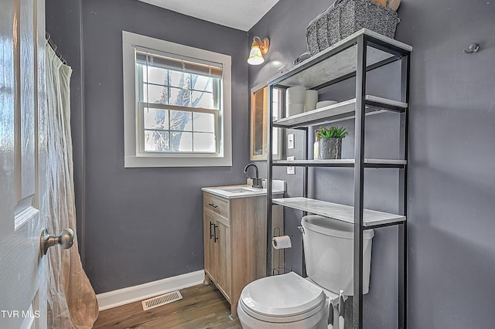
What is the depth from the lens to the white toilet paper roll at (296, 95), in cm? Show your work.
Edge pixels: (286, 94), (305, 94)
Actual size parallel to the image plane ~ 13.1 cm
Apparent size = 305 - 286 = 19 px
Focal length ~ 250 px
Depth = focal length * actual size / apparent size = 250 * 13.1 / 19 = 172.4 cm
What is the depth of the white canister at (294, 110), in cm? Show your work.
Edge pixels: (285, 110), (303, 110)
Actual size parallel to the image plane ~ 11.8 cm
Apparent size = 303 - 285 = 18 px
Depth = focal length * actual size / apparent size = 250 * 11.8 / 18 = 163.9 cm
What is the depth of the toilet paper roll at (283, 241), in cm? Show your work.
Edge pixels: (272, 242), (291, 242)
Actual size parallel to the image plane ~ 13.1 cm
Apparent size = 291 - 272 = 19 px
Depth = focal length * actual size / apparent size = 250 * 13.1 / 19 = 172.4 cm
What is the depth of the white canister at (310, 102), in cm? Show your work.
Edge pixels: (312, 89), (310, 110)
Actual size parallel to the image plane ~ 14.2 cm
Apparent size = sqrt((312 - 310)**2 + (110 - 89)**2) = 21 px
Depth = focal length * actual size / apparent size = 250 * 14.2 / 21 = 169.0 cm
